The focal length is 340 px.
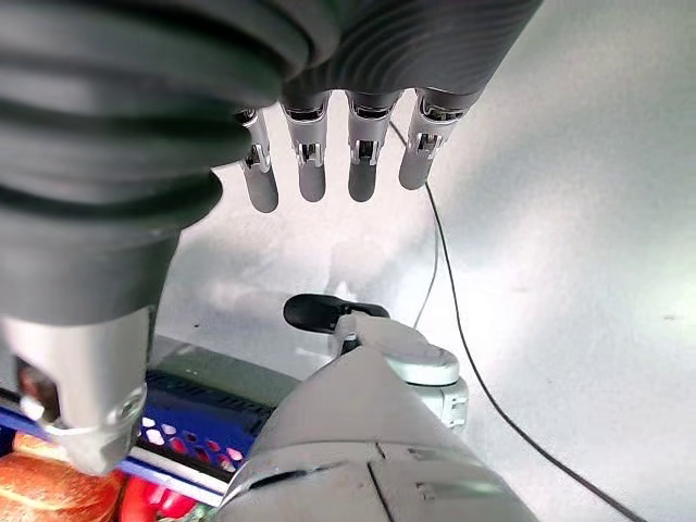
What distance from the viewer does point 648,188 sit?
56.8 cm

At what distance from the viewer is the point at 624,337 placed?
1.867ft

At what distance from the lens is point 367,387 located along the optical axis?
0.20 metres

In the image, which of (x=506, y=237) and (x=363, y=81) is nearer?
(x=363, y=81)

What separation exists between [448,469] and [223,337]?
572mm

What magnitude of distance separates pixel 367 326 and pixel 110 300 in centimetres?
31.5

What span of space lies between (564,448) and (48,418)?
2.411 feet

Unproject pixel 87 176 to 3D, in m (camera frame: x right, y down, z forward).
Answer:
(-0.029, -0.012, 0.041)

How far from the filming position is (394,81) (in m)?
0.08

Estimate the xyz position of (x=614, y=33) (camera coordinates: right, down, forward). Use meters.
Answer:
(0.488, -0.421, 0.584)

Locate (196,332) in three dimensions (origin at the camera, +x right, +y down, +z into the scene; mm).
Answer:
(-248, 100, 634)

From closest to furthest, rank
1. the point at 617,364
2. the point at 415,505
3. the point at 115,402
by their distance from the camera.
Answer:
the point at 115,402, the point at 415,505, the point at 617,364

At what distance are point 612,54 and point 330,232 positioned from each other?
1.868ft

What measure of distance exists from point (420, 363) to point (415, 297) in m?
0.34

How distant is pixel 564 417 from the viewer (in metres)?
0.58

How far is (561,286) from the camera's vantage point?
1.907 feet

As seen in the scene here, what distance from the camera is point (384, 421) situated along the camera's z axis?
0.496 ft

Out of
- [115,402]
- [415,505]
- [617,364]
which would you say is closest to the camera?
[115,402]

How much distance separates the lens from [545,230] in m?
0.58

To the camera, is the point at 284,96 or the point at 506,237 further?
the point at 506,237

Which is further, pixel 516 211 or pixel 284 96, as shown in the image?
pixel 516 211

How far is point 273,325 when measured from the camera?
0.63m

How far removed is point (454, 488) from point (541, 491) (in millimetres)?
669
